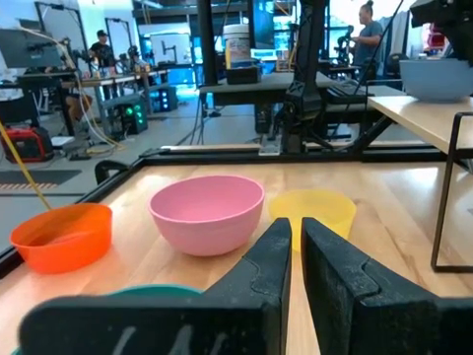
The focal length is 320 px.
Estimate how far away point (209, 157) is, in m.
0.77
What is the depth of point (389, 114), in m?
0.51
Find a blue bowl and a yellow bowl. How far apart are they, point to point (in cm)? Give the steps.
Blue bowl: pixel (440, 80), depth ≈ 50.9 cm
Yellow bowl: pixel (325, 205), depth ≈ 47.5 cm
Gap in the image plane ≈ 27.6 cm
Depth gap = 50.9 - 47.5 = 3.4 cm
Distance = sqrt(gap in the image plane^2 + depth gap^2) = sqrt(27.6^2 + 3.4^2) = 27.8 cm
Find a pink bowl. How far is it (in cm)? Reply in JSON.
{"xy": [207, 207], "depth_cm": 47.6}
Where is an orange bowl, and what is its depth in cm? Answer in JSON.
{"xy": [75, 242], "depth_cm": 38.1}
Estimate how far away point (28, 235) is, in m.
0.41
